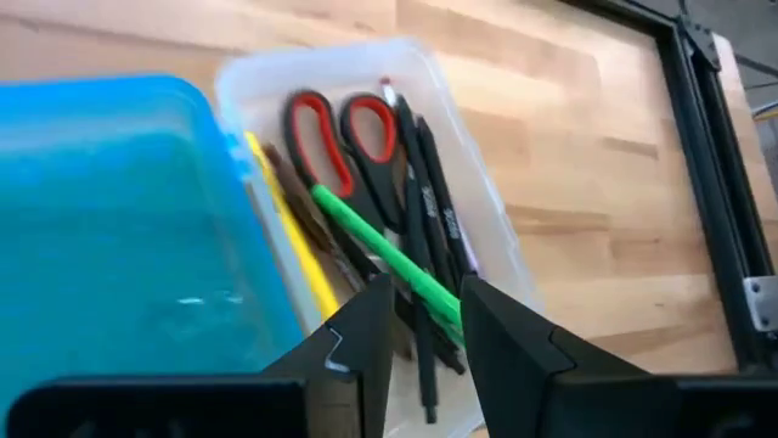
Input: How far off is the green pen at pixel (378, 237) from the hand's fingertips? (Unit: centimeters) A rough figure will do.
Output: I'd put it at 10 cm.
